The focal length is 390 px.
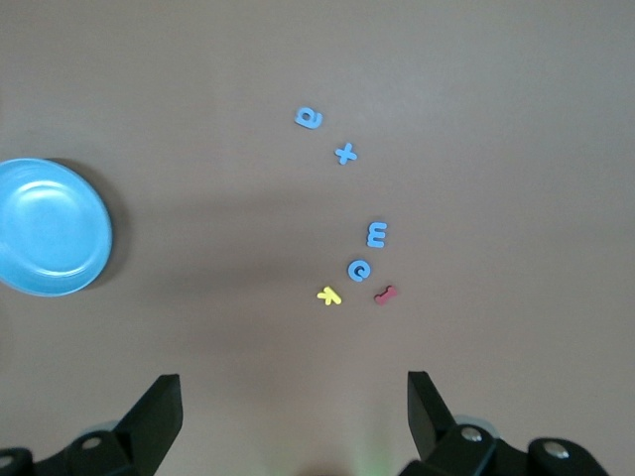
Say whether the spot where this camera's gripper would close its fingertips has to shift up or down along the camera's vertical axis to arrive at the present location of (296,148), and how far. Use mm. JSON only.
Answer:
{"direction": "up", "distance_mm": 186}

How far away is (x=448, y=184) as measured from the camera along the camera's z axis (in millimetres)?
543

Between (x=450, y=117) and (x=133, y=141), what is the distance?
0.438 m

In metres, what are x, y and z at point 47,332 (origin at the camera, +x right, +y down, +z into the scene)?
(-0.433, 0.148, 0.604)

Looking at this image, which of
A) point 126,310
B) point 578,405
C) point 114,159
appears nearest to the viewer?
point 114,159

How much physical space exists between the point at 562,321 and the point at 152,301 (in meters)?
0.638

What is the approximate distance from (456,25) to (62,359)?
30.27 inches

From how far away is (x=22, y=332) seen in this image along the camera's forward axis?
60.4cm

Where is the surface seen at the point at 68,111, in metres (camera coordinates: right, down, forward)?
(-0.343, -0.175, 0.520)

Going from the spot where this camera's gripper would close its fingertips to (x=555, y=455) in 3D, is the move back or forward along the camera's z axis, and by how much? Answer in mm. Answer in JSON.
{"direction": "back", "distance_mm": 72}

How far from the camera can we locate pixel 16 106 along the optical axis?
1.702 feet

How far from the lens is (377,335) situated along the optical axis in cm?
60.2

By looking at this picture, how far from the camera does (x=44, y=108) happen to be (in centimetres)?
52.0

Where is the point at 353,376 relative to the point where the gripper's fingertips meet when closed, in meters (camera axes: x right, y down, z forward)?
(0.066, 0.162, 0.457)

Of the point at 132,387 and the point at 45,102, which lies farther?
the point at 132,387

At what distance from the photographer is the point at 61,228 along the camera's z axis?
0.551 m

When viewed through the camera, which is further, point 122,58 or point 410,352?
point 410,352

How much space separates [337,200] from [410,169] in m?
0.110

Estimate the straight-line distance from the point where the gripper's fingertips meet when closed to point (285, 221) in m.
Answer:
0.405

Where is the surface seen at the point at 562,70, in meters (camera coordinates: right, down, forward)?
(0.321, -0.224, 0.504)

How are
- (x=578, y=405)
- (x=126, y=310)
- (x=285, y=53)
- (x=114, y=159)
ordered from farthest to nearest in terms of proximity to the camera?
(x=578, y=405) → (x=126, y=310) → (x=114, y=159) → (x=285, y=53)

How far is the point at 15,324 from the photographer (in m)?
0.601

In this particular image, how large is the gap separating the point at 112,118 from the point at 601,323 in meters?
0.788

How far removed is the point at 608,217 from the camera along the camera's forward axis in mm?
553

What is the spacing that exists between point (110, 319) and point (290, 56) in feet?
1.565

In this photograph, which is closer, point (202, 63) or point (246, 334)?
point (202, 63)

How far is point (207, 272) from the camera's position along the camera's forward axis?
57.7cm
